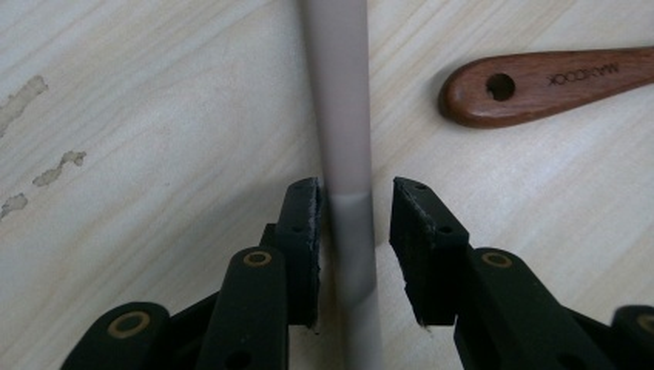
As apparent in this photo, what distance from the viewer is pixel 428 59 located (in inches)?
4.72

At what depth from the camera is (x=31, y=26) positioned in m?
0.109

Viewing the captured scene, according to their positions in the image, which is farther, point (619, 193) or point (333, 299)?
point (619, 193)

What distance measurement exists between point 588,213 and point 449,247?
90 mm

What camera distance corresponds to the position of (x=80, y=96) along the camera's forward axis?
11.1 cm

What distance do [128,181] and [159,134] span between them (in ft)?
0.061

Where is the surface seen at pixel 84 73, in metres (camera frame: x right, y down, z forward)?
(-0.081, -0.037, 0.111)

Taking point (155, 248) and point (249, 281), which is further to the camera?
point (155, 248)

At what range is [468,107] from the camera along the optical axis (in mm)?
108

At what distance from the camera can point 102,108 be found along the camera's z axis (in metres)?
0.111

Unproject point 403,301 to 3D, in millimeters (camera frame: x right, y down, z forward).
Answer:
(27, 42, 120)

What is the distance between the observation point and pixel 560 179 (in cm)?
12.4

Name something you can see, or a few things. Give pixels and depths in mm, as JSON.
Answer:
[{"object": "grey handle", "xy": [344, 139], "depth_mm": 90}, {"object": "counter", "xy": [155, 154], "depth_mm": 113}]

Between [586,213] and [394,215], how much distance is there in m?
0.084

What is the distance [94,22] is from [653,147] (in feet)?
0.676

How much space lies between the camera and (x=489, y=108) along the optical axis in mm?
108

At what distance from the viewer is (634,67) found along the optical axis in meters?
0.111

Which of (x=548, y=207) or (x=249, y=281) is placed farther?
(x=548, y=207)
